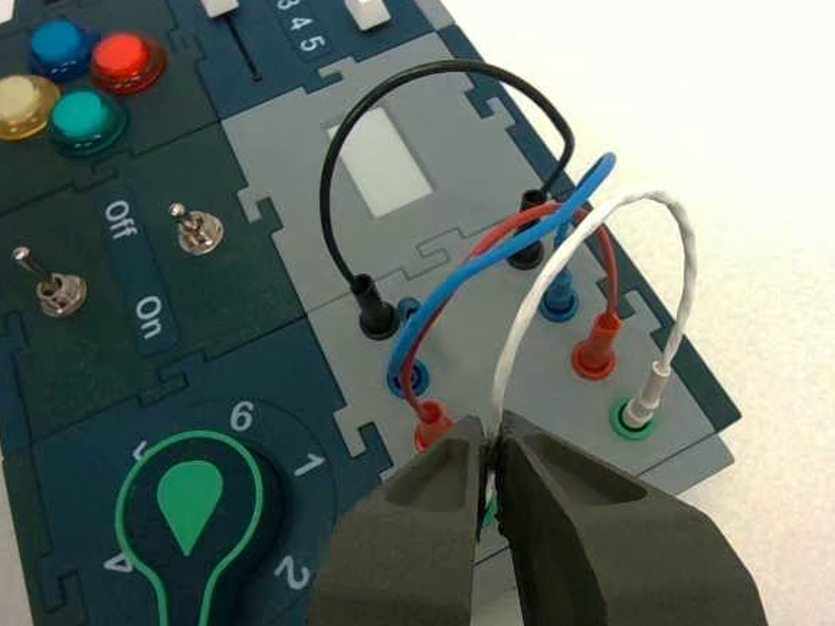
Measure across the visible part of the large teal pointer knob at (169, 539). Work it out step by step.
Real span ≈ 3.9 cm
Opposite edges: (115, 510), (239, 577)
Span in pixels = √((239 - 115)² + (577 - 510)²) = 141 px
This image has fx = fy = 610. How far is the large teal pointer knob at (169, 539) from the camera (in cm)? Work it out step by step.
Depth = focal length × real span / span in pixels = 610 × 3.9 / 141 = 16.9 cm
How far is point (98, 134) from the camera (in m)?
0.243
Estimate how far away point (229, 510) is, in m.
0.168
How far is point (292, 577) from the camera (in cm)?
17.8
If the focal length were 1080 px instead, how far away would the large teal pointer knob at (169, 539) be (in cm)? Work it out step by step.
Depth = focal length × real span / span in pixels = 1080 × 3.9 / 141 = 29.9 cm
